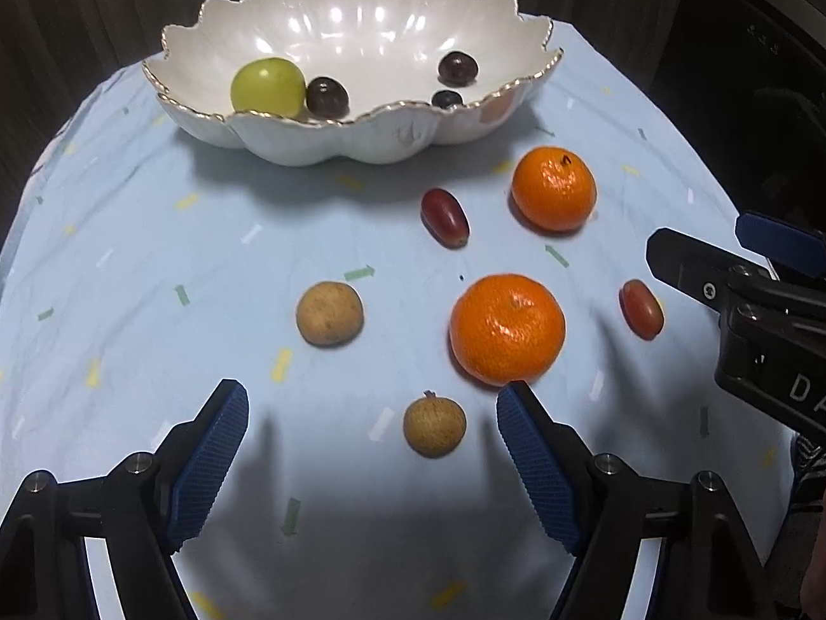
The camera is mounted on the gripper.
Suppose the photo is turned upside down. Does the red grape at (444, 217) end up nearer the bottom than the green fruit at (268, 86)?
no
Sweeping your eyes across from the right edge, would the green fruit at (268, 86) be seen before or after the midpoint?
after
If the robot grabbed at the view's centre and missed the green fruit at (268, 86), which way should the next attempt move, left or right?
left
